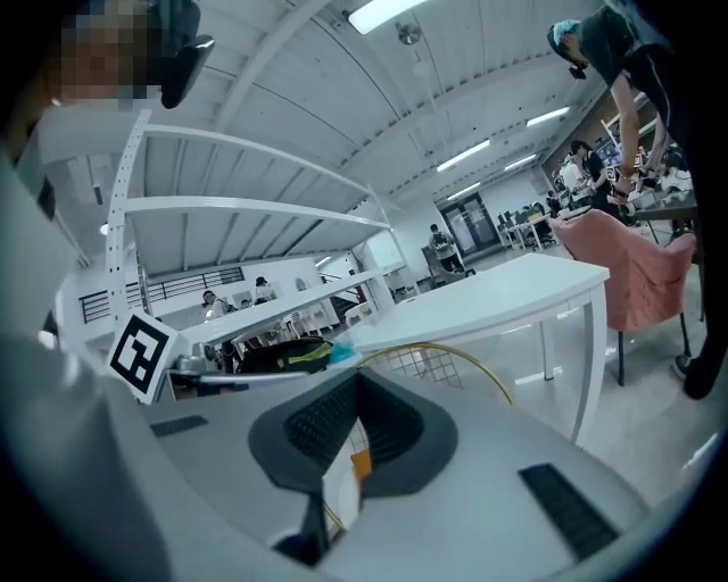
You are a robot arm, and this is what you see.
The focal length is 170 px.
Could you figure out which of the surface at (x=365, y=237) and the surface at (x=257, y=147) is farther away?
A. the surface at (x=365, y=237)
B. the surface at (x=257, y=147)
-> A
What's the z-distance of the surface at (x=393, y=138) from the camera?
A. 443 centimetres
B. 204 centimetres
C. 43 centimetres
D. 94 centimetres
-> B
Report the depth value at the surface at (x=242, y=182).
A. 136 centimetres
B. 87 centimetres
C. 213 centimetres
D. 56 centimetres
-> B
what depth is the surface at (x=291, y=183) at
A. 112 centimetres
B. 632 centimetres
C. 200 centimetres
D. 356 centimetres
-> A
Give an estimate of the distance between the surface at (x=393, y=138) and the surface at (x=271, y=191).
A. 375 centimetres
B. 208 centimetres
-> B
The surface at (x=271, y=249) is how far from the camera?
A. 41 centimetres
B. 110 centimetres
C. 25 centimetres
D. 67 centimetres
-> B
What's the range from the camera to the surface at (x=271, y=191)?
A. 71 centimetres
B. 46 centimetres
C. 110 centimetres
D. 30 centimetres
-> C
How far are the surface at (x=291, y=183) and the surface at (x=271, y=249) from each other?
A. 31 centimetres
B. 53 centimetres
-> B
